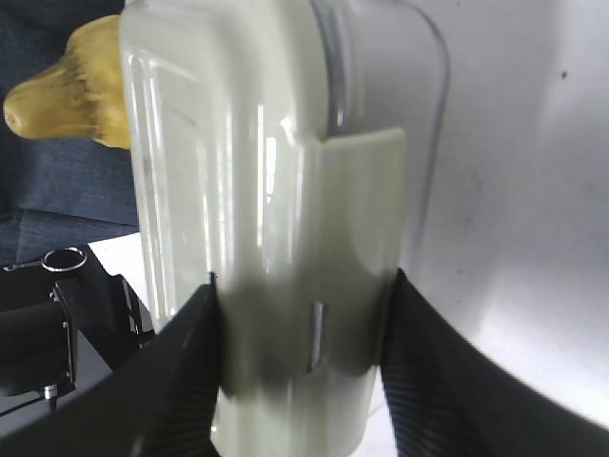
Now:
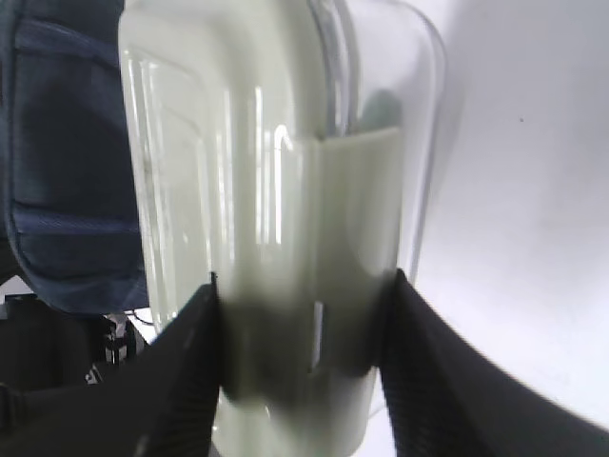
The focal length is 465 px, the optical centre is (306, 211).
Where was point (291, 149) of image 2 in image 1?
moved
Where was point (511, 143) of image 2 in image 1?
out of view
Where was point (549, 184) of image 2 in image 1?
out of view
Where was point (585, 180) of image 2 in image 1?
out of view
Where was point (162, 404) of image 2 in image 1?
on the gripper
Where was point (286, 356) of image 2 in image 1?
moved
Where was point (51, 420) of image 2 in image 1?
on the gripper
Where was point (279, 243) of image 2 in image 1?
moved
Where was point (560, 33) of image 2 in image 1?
out of view
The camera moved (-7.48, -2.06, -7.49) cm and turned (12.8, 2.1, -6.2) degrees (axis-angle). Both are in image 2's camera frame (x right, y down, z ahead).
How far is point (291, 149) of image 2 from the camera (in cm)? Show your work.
Same point in image 1: it moved, so can't triangulate
Depth: about 7.8 cm
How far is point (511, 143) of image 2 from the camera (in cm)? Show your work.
Same point in image 1: out of view, so can't triangulate
Depth: about 22.4 cm
